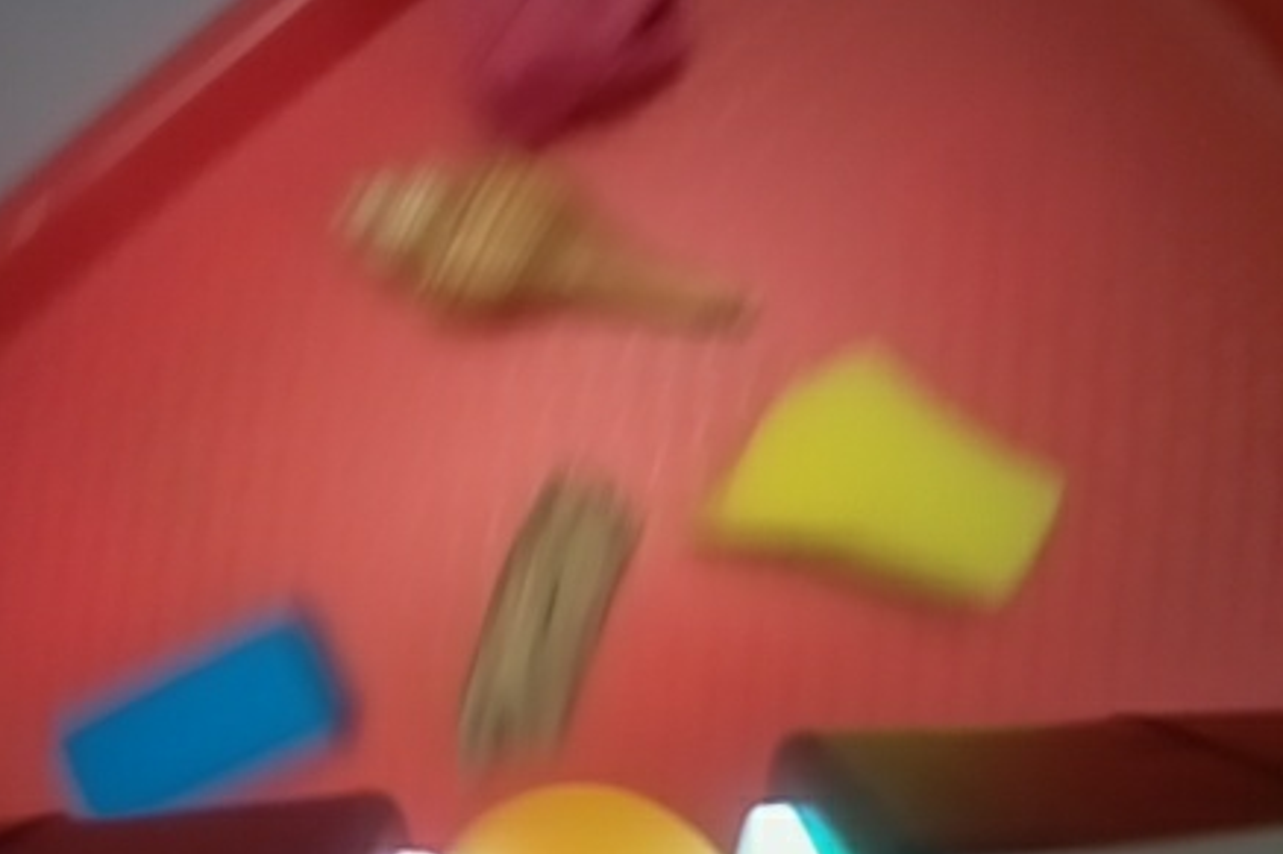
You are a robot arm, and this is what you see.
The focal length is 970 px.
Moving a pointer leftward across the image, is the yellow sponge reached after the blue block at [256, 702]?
no
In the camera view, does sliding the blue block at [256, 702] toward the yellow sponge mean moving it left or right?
right
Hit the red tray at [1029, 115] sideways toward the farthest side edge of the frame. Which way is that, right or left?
left
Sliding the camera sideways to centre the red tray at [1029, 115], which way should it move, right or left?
right
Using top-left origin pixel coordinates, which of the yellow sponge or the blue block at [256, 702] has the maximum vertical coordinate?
the blue block
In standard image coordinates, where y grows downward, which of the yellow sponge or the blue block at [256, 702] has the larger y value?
the blue block
